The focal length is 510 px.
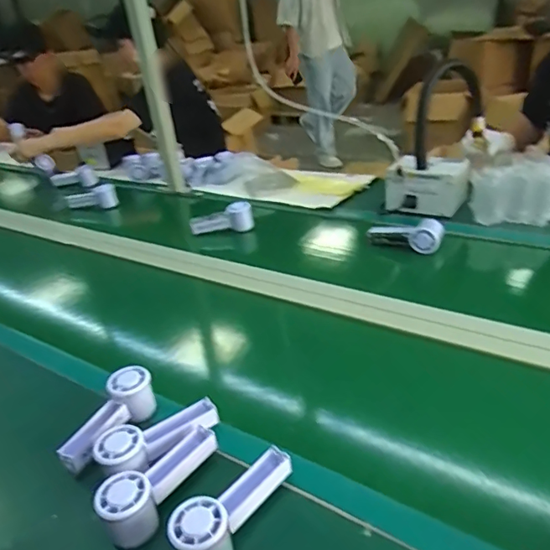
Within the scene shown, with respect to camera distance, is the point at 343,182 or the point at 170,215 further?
the point at 170,215

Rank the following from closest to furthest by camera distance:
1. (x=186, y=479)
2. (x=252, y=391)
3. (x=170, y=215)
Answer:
(x=186, y=479) → (x=252, y=391) → (x=170, y=215)

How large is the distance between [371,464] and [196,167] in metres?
1.088

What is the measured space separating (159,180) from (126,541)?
1.460 metres

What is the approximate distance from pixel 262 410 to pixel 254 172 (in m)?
0.762

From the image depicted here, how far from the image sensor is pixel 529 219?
1153mm

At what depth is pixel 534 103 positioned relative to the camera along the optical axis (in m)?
1.482

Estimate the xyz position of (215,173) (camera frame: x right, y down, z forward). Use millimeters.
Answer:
(-197, -335, 1678)

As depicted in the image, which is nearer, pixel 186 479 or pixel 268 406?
pixel 186 479

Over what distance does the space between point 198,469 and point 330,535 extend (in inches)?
8.00

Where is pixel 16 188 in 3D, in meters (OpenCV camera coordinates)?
(-1.199, -0.402, 2.367)

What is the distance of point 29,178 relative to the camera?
2281 millimetres

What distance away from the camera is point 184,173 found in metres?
1.708

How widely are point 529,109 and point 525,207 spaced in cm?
54.7

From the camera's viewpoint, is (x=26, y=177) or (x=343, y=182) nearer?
(x=343, y=182)

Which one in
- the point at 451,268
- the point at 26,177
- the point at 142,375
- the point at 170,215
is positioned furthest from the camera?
the point at 26,177

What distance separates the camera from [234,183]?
167.9 centimetres

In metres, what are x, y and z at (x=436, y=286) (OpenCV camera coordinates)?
(0.446, 0.031, 1.412)

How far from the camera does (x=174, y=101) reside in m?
2.001

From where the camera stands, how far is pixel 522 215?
1.161 metres

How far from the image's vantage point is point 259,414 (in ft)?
5.063

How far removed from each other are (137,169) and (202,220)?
2.147 feet

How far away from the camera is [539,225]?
1.151 metres
